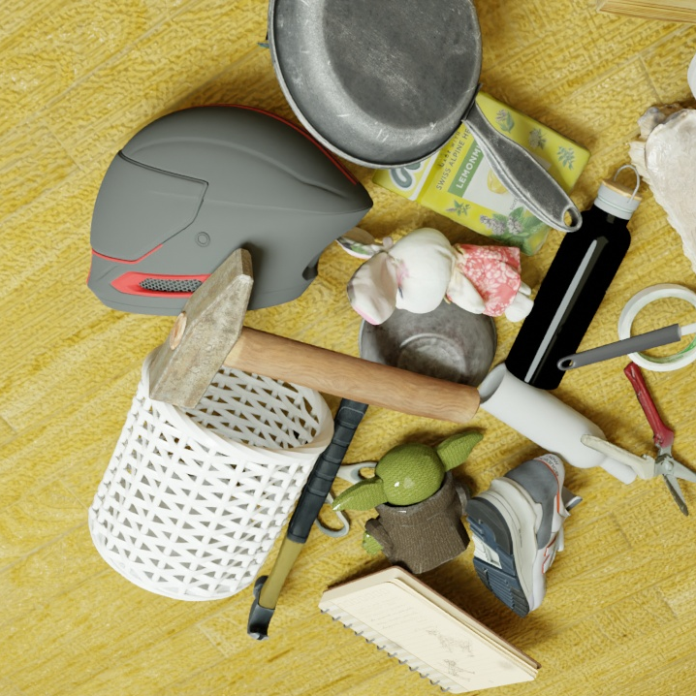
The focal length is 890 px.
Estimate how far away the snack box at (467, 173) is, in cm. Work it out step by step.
Opposite edges: (376, 170), (533, 255)
Physical size across the line of sight ~ 16.7 cm
Size in pixels = sqrt((533 - 376)**2 + (255 - 170)**2) = 179 px
Depth = focal length * physical size / size in pixels = 890 * 16.7 / 179 = 83.0 cm
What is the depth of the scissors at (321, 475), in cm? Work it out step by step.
Opposite edges: (352, 406), (294, 543)
Physical size across the line of sight ~ 16.6 cm
Size in pixels = sqrt((352 - 294)**2 + (543 - 406)**2) = 149 px
Depth = focal length * physical size / size in pixels = 890 * 16.6 / 149 = 99.2 cm
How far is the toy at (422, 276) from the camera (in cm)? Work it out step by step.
Opposite edges: (347, 295), (531, 290)
Physical size across the line of sight ~ 17.3 cm
Size in pixels = sqrt((531 - 347)**2 + (295 - 290)**2) = 184 px
Depth = focal length * physical size / size in pixels = 890 * 17.3 / 184 = 83.7 cm
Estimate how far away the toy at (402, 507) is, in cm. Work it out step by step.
Opposite edges: (331, 503), (467, 503)
Physical size across the line of sight ~ 14.8 cm
Size in pixels = 467 - 331 = 136 px
Depth = focal length * physical size / size in pixels = 890 * 14.8 / 136 = 96.9 cm
